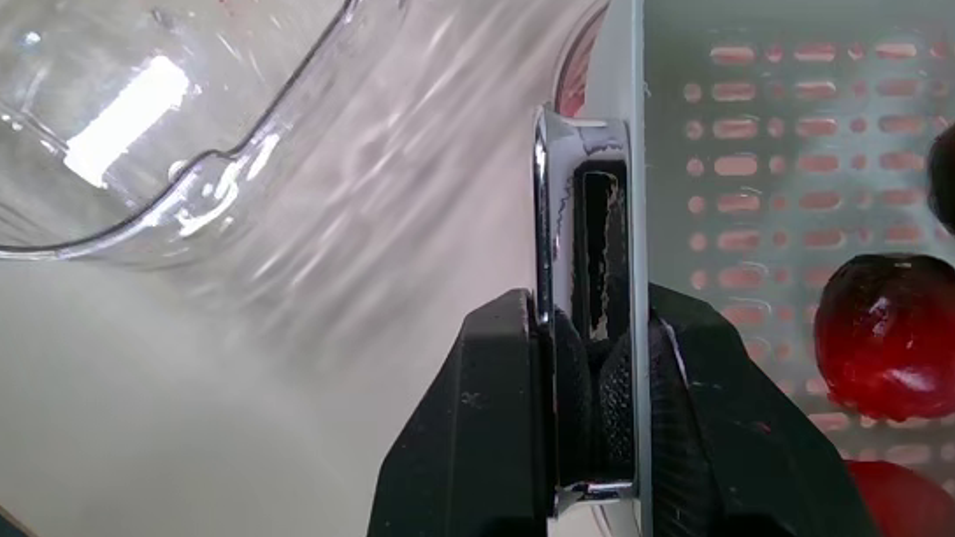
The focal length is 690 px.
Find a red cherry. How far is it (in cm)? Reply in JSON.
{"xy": [894, 344], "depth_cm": 12.6}
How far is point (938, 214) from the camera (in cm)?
15.0
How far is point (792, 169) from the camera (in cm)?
14.8
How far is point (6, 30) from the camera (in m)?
0.224
